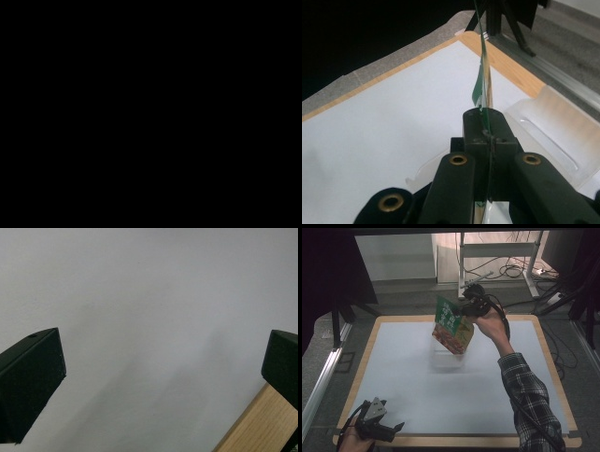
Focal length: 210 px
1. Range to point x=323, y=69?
113.3 cm
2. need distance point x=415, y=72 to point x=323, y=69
88.3 cm
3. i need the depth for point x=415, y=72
48.5 cm
